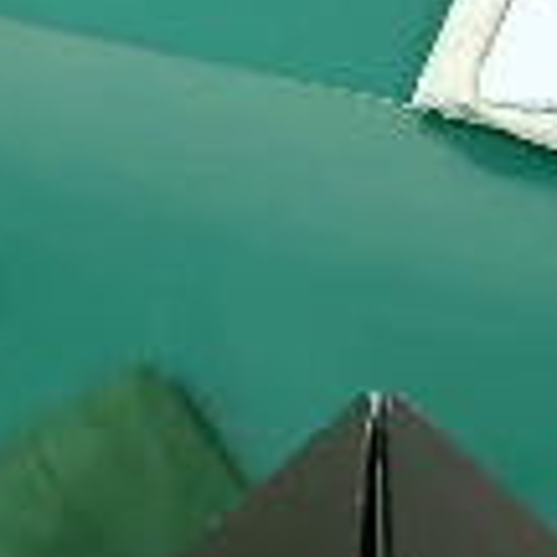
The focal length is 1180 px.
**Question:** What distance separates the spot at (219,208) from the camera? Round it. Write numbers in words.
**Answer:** Thirty inches

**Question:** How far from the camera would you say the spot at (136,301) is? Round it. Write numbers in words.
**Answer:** Twenty-nine inches

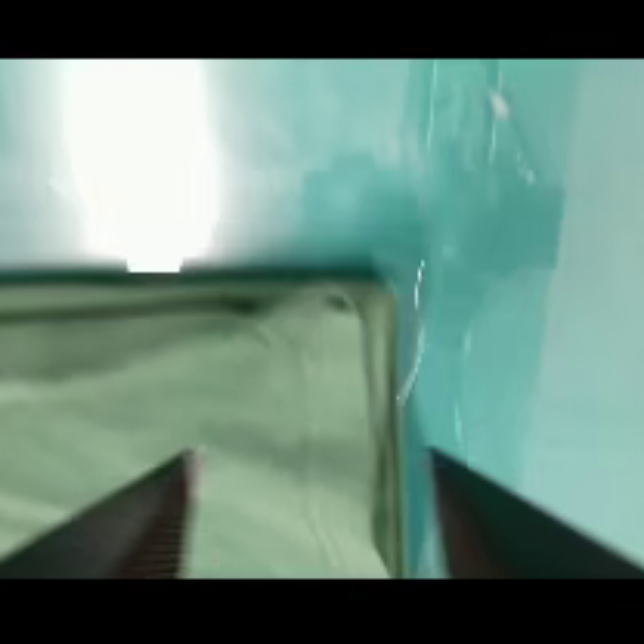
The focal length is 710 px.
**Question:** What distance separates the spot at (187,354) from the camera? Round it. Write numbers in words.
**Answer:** Ten inches

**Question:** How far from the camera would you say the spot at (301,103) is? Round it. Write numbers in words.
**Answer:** Nine inches

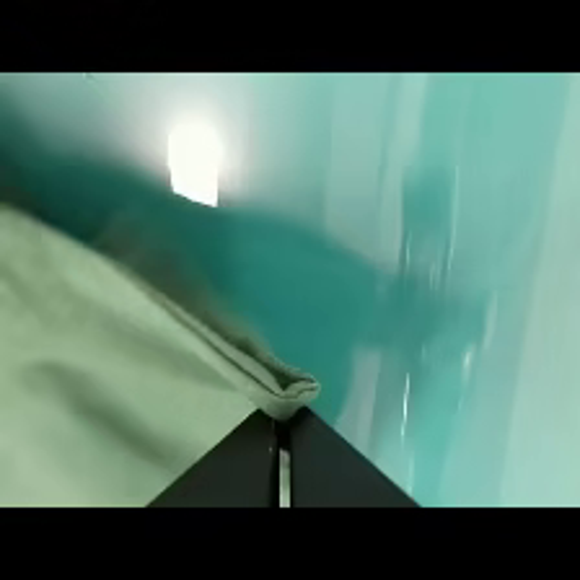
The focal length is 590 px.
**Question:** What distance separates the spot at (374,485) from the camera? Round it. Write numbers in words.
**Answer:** Four inches

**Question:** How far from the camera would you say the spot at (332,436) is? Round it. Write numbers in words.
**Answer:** Five inches

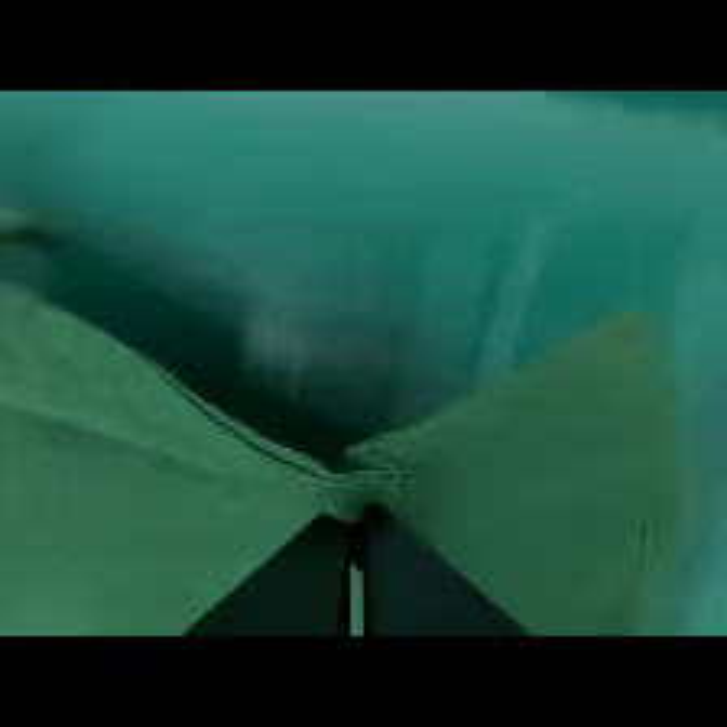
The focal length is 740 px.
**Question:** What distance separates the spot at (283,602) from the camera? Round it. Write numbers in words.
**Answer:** Five inches

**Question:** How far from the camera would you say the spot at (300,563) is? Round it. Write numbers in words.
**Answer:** Five inches

